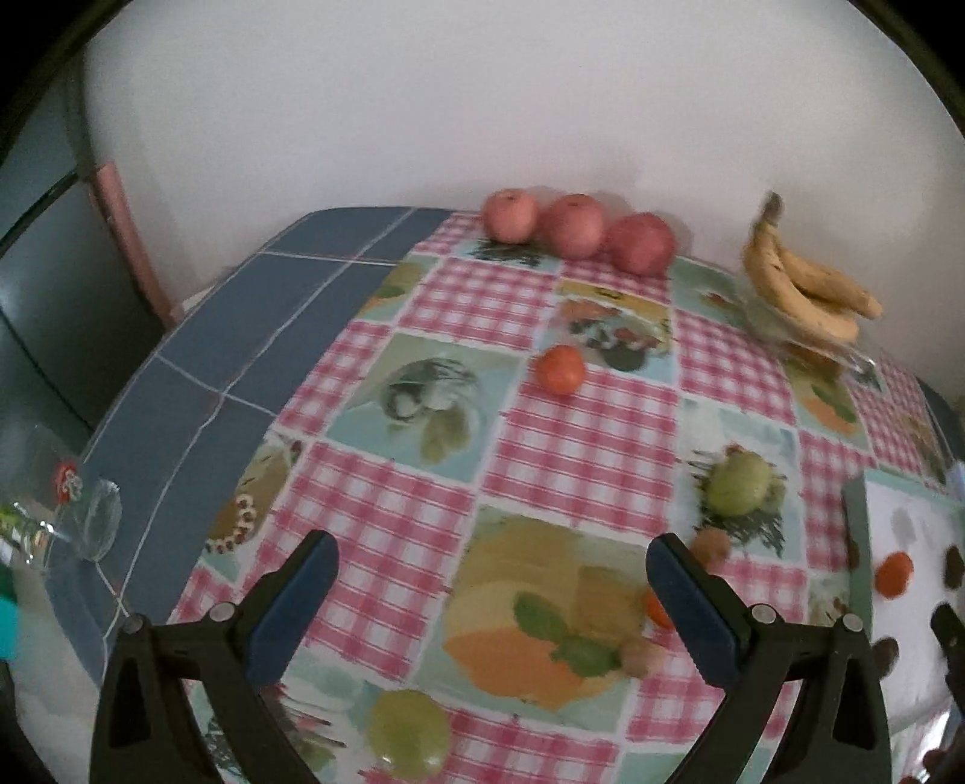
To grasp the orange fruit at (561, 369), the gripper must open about 1.5 inches.
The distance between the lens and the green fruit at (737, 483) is 7.5 inches.
